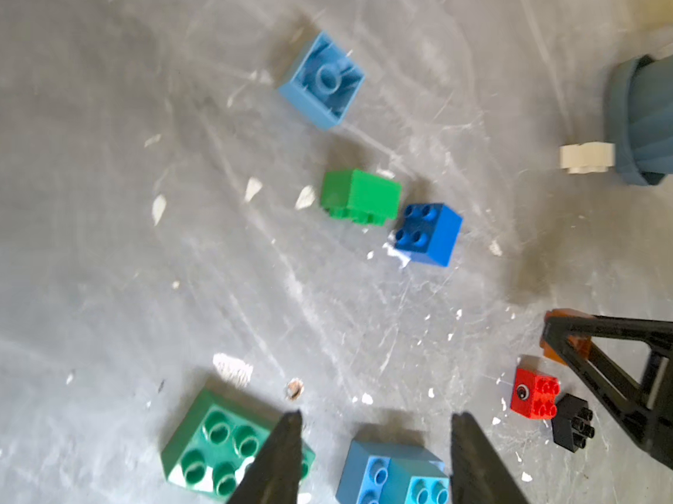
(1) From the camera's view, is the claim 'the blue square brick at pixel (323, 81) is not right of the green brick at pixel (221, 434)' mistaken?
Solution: Yes.
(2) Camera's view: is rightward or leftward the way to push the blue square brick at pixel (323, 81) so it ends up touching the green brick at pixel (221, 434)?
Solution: Leftward.
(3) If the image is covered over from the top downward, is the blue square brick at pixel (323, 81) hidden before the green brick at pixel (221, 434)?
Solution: Yes.
